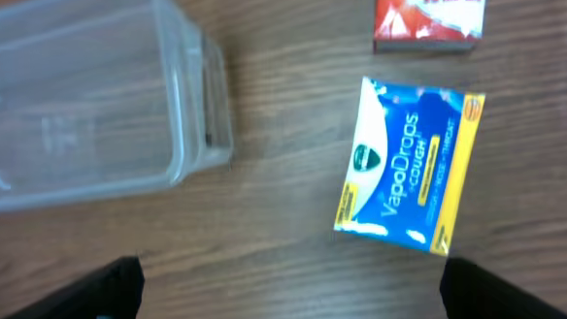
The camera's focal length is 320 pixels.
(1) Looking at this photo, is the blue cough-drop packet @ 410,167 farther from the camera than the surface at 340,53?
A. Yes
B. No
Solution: B
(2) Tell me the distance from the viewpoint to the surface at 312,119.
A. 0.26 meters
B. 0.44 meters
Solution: A
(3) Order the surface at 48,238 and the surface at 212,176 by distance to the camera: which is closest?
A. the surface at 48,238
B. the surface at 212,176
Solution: B
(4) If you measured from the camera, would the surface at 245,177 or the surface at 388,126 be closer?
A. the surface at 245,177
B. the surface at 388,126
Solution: B
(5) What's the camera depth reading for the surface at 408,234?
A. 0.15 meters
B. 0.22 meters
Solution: B
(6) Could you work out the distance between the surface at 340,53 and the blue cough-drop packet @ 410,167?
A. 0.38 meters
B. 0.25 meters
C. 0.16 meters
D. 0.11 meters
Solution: D
